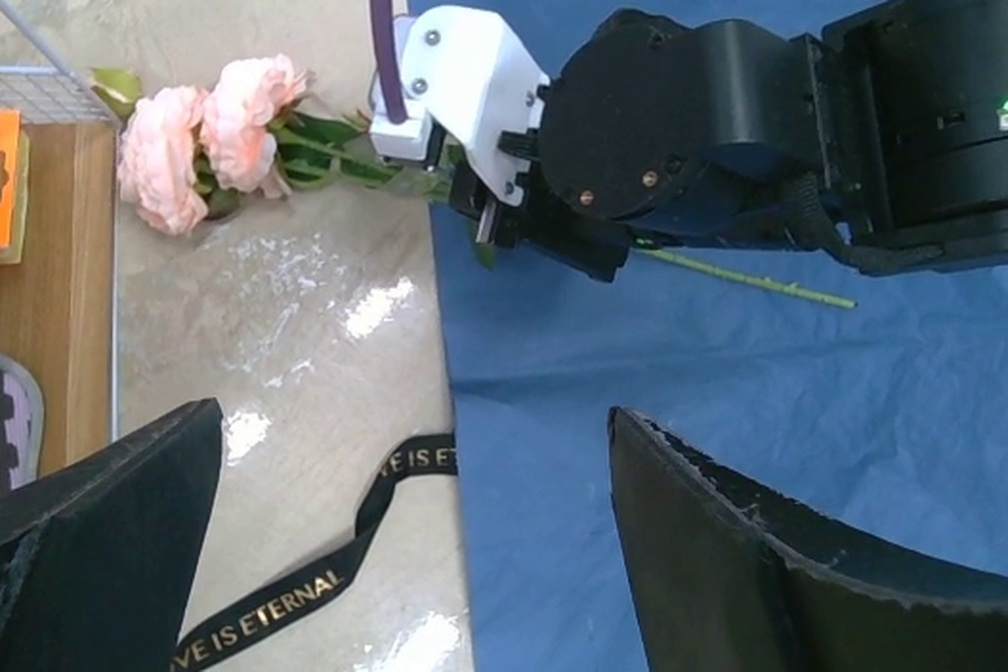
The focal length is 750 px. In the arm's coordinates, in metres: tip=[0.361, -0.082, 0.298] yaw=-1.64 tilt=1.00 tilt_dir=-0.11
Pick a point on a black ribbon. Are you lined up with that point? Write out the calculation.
Black ribbon: at (312, 587)
Going straight down, the gripper lands at: (395, 418)
Gap right in the image ≈ -0.044 m
Gap up in the image ≈ -0.091 m
Image right, in the arm's axes = (cos(yaw), sin(yaw)) = (cos(-1.64), sin(-1.64)) = (-0.069, -0.998)
Image up, in the arm's axes = (-sin(yaw), cos(yaw)) = (0.998, -0.069)
Move = gap right × image right + gap up × image up = -0.044 × (-0.069, -0.998) + (-0.091) × (0.998, -0.069) = (-0.088, 0.050) m
Target = tip + move = (0.361, -0.082) + (-0.088, 0.050) = (0.273, -0.032) m
Distance to move = √((-0.088)² + 0.050²) = 0.101 m
Lined up (within 0.02 m)? 0.101 ≥ 0.02, so no
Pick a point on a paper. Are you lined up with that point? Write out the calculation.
Paper: at (896, 413)
Going straight down, the gripper lands at: (395, 418)
Gap right in the image ≈ 0.314 m
Gap up in the image ≈ 0.004 m
Image right, in the arm's axes = (cos(yaw), sin(yaw)) = (cos(-1.64), sin(-1.64)) = (-0.069, -0.998)
Image up, in the arm's axes = (-sin(yaw), cos(yaw)) = (0.998, -0.069)
Move = gap right × image right + gap up × image up = 0.314 × (-0.069, -0.998) + 0.004 × (0.998, -0.069) = (-0.018, -0.314) m
Target = tip + move = (0.361, -0.082) + (-0.018, -0.314) = (0.343, -0.396) m
Distance to move = √((-0.018)² + (-0.314)²) = 0.315 m
Lined up (within 0.02 m)? 0.315 ≥ 0.02, so no
